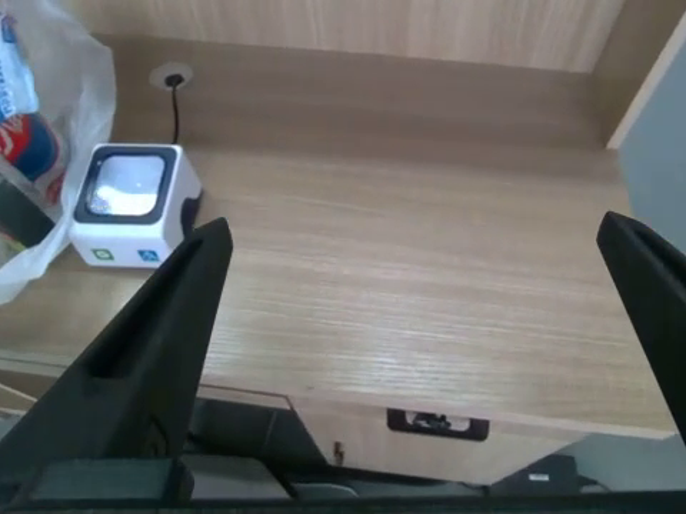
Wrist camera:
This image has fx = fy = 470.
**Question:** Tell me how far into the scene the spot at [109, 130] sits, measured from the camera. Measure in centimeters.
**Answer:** ~47.3 cm

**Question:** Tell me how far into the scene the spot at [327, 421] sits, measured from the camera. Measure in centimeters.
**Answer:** ~52.4 cm

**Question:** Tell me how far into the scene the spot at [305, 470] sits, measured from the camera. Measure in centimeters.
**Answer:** ~89.9 cm

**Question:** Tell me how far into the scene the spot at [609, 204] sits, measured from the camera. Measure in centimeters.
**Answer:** ~44.2 cm

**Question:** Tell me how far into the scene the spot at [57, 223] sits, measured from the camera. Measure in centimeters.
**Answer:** ~40.3 cm

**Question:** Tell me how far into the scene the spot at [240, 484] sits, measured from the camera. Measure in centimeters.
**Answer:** ~86.7 cm

